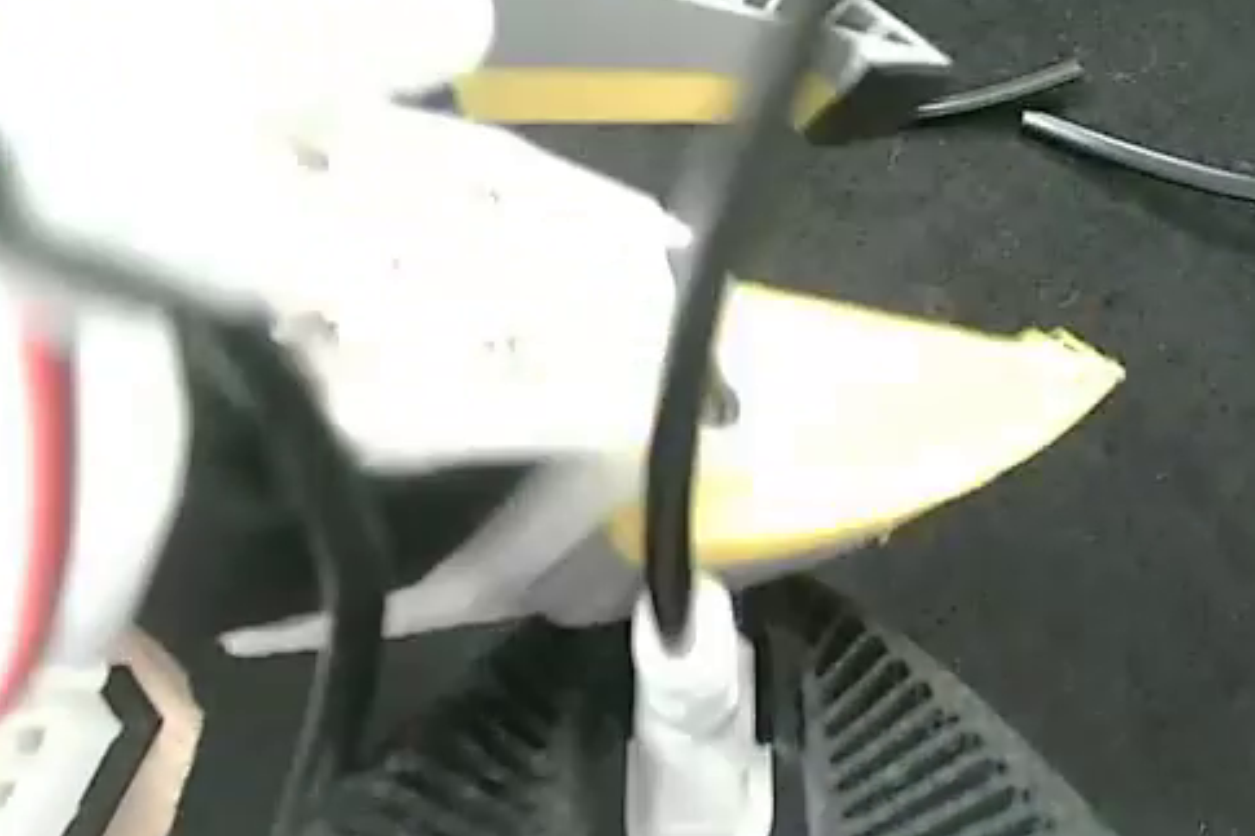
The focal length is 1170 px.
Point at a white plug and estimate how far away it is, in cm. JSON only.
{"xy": [694, 780], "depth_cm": 11.4}
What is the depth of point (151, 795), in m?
0.224
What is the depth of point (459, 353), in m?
0.090
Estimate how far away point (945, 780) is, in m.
0.097
